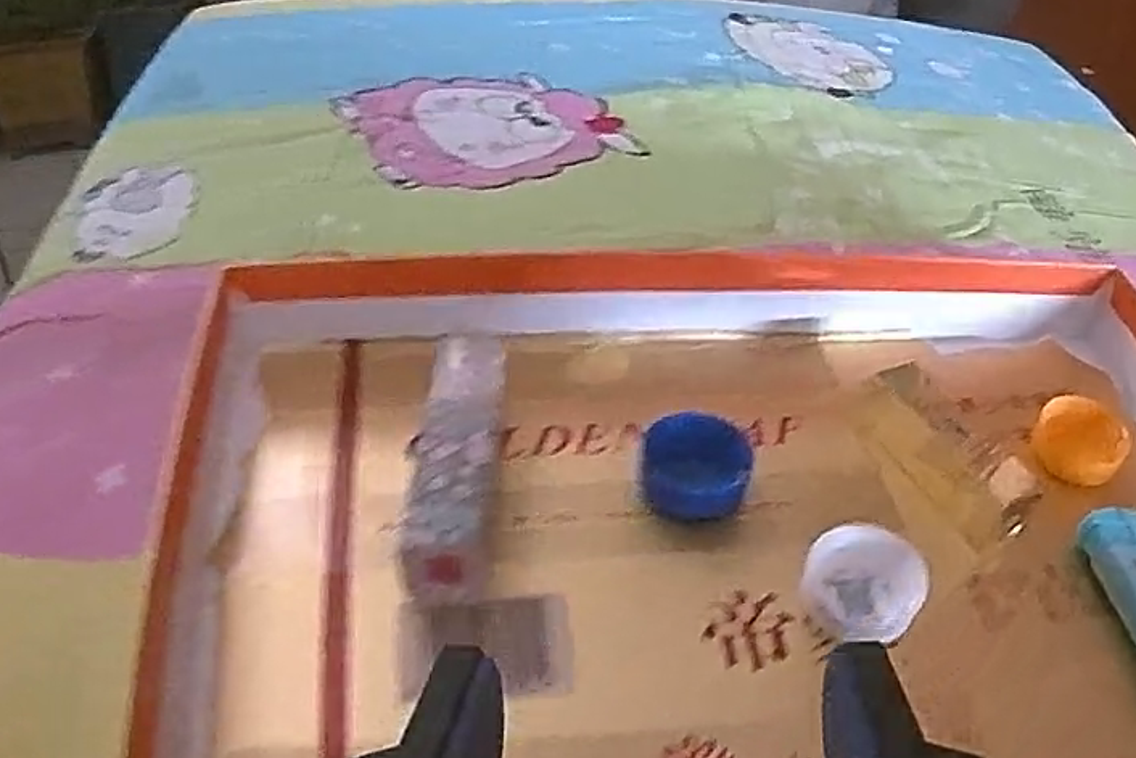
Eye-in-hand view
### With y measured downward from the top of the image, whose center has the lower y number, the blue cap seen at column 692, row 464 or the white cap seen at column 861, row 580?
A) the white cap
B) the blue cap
B

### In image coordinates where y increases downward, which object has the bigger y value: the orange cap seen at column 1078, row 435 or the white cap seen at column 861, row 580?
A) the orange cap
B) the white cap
B

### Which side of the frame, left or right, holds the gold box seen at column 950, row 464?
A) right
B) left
A

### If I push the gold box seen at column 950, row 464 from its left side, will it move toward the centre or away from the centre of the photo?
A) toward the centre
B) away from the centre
B

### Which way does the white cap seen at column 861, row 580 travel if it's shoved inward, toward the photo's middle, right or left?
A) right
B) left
B

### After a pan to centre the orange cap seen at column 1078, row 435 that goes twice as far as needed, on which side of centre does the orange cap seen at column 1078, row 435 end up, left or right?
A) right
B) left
B

